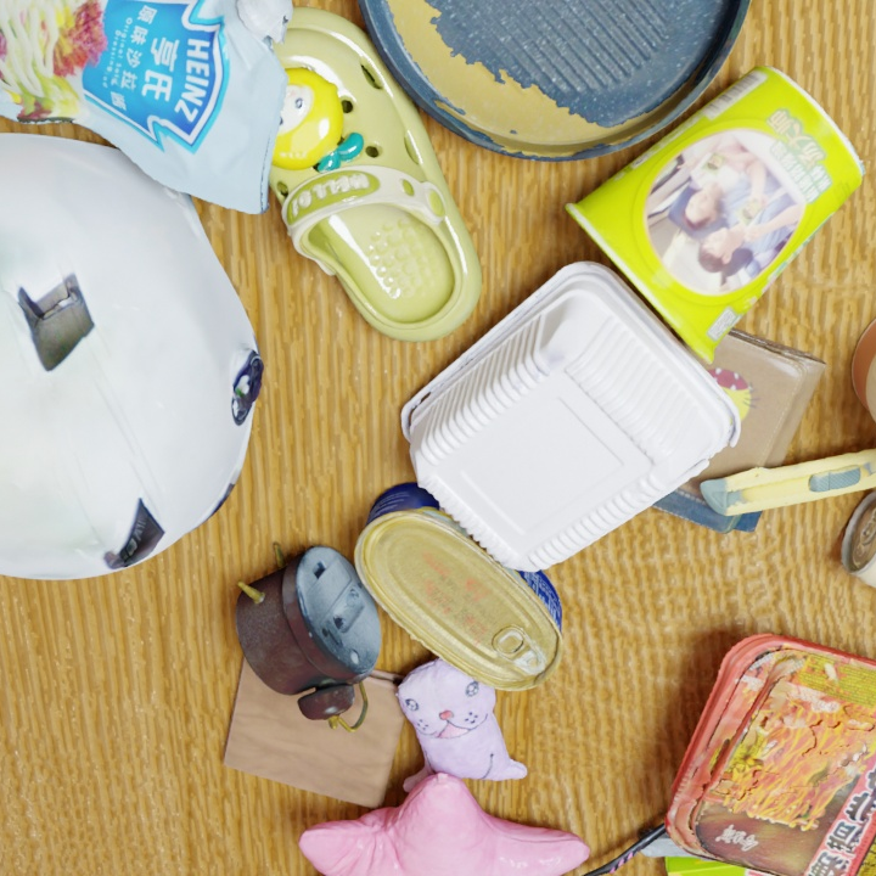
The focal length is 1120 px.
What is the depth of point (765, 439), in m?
0.640
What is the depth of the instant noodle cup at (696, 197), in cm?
57.2
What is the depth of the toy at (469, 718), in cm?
73.1
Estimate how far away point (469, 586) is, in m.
0.663
